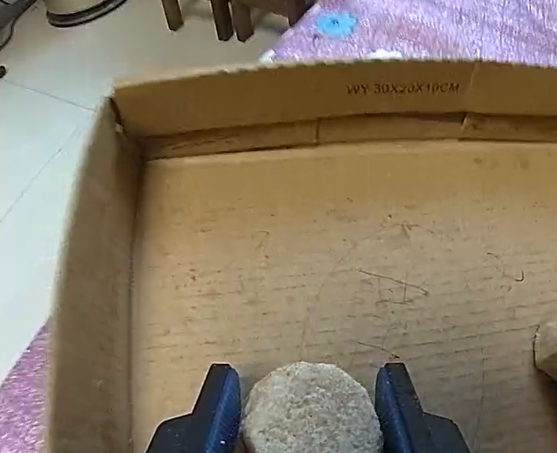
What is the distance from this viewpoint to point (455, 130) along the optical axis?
180 mm

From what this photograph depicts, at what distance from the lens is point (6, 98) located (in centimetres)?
144.4

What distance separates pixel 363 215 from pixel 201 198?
5.6 centimetres

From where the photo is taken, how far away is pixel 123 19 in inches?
62.99

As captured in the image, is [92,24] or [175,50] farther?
[92,24]

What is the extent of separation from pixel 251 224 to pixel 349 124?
5.2 centimetres

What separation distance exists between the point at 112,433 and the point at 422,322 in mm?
96

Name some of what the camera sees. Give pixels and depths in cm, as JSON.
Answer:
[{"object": "open brown cardboard box", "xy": [370, 98], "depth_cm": 16.3}]

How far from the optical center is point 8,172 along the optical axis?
1259 mm

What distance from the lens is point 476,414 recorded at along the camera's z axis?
4.99 inches

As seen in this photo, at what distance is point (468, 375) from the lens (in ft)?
0.438

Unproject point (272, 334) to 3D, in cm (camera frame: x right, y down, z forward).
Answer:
(-0.2, 3.2, 14.3)

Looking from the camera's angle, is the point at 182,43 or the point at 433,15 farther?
the point at 182,43

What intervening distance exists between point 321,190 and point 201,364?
0.072m

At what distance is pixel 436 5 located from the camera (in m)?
0.237

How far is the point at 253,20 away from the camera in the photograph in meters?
1.503

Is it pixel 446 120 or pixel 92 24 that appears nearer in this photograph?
pixel 446 120

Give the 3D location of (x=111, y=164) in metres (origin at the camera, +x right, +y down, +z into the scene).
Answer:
(-0.053, -0.020, 0.149)
